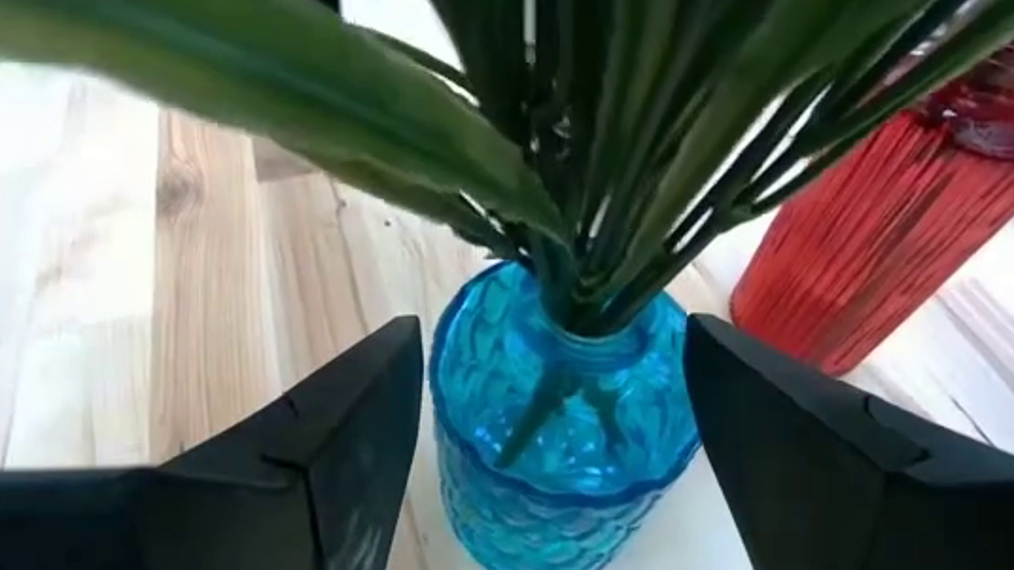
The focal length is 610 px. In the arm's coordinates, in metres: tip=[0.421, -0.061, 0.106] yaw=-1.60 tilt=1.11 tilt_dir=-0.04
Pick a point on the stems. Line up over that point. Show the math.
Stems: at (632, 124)
Spot straight below the gripper: (557, 346)
Error right in the picture ≈ 0.004 m
Error up in the picture ≈ -0.001 m
Picture right, in the arm's axes = (cos(yaw), sin(yaw)) = (cos(-1.60), sin(-1.60)) = (-0.029, -1.000)
Picture up, in the arm's axes = (-sin(yaw), cos(yaw)) = (1.000, -0.029)
Move = error right × picture right + error up × picture up = 0.004 × (-0.029, -1.000) + (-0.001) × (1.000, -0.029) = (-0.001, -0.004) m
Goal = tip + move = (0.421, -0.061) + (-0.001, -0.004) = (0.420, -0.065) m
Length of the move = √((-0.001)² + (-0.004)²) = 0.004 m
Lined up to begin with (within 0.02 m)? 0.004 < 0.02, so yes
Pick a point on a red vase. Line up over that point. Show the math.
Red vase: at (888, 218)
Spot straight below the gripper: (557, 346)
Error right in the picture ≈ 0.097 m
Error up in the picture ≈ 0.060 m
Picture right, in the arm's axes = (cos(yaw), sin(yaw)) = (cos(-1.60), sin(-1.60)) = (-0.029, -1.000)
Picture up, in the arm's axes = (-sin(yaw), cos(yaw)) = (1.000, -0.029)
Move = error right × picture right + error up × picture up = 0.097 × (-0.029, -1.000) + 0.060 × (1.000, -0.029) = (0.057, -0.099) m
Goal = tip + move = (0.421, -0.061) + (0.057, -0.099) = (0.478, -0.160) m
Length of the move = √(0.057² + (-0.099)²) = 0.114 m
Lined up to begin with (within 0.02 m)? 0.114 ≥ 0.02, so no
